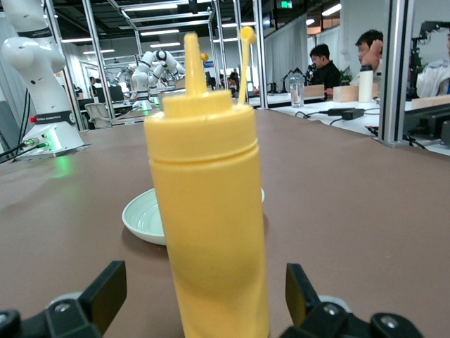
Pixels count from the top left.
(1) Guess how far the yellow squeeze bottle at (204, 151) is from the lens. Round it. Use a full sentence.
Solution: Seen from the camera, the yellow squeeze bottle lies at a depth of 5 inches.
(2) How much up or down, in gripper terms, separates the jaws' aim from the yellow squeeze bottle? Round it. Use a full sentence.
Solution: In the tool frame, the up-or-down offset from the tool line to the yellow squeeze bottle is 3 inches up.
